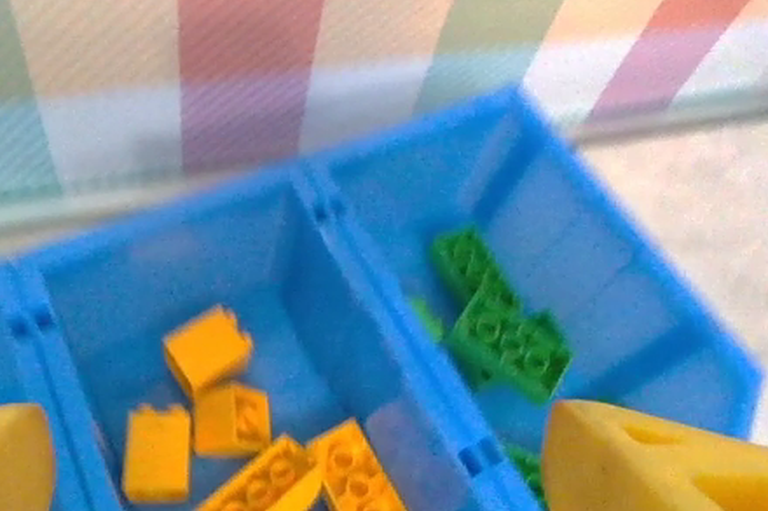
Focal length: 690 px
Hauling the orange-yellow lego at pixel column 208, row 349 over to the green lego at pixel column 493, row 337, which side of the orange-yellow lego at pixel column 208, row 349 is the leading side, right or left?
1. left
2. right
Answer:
2
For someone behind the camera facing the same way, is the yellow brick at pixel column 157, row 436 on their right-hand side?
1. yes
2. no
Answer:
2
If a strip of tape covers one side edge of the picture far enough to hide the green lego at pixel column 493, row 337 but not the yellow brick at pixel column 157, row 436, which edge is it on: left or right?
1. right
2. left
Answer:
1
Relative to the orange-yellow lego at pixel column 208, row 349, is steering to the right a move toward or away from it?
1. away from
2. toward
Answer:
1
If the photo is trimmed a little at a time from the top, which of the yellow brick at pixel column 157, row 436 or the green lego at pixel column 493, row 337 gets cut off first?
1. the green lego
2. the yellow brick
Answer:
1
